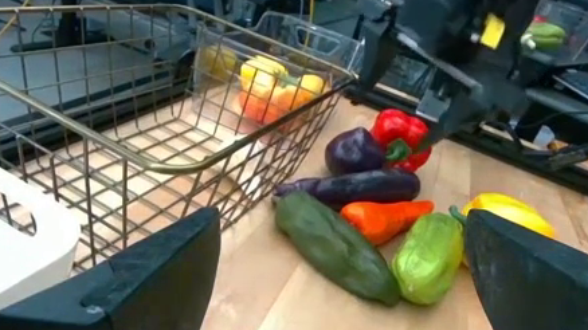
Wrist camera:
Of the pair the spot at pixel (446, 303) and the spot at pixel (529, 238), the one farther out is the spot at pixel (446, 303).
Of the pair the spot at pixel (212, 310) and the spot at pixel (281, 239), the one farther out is the spot at pixel (281, 239).
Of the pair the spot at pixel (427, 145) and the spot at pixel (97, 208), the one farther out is the spot at pixel (427, 145).
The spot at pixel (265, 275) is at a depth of 12.8 in.
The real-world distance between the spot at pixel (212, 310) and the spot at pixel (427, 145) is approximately 9.7 in.
